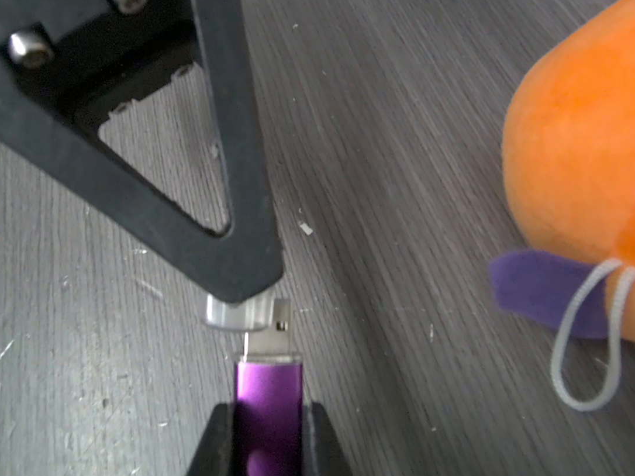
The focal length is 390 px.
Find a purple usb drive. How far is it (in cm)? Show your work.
Position in the image: (267, 388)
Edges: (236, 407), (301, 406)
Size in the image = sqrt((301 - 236)^2 + (407 - 406)^2) = 65 px
Actual size ≈ 1.5 cm
Depth = focal length * actual size / size in the image = 390 * 1.5 / 65 = 9.0 cm
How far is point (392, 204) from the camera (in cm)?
16.9
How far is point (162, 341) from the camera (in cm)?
15.7
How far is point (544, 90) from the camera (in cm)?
11.8
